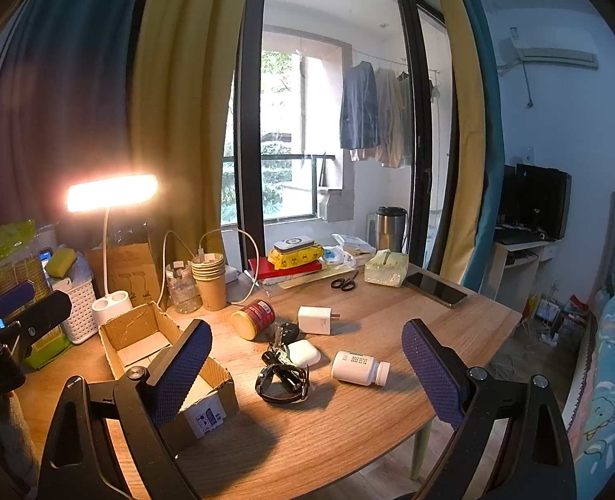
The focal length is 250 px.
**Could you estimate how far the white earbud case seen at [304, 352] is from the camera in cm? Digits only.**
35.9

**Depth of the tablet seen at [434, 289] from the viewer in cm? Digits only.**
53.2

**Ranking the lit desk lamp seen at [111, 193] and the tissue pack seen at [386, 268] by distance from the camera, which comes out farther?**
tissue pack

